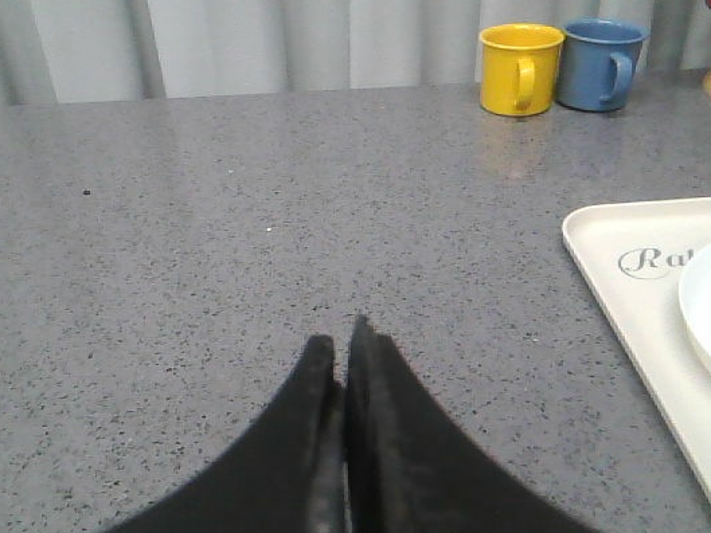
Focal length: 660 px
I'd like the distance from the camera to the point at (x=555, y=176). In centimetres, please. 52cm
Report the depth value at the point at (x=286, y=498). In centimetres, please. 7cm
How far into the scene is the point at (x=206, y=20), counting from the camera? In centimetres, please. 66cm
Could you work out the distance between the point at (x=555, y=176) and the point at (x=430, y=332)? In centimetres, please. 22cm
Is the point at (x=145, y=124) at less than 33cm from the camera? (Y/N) N
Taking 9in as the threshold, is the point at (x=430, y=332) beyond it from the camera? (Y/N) Y
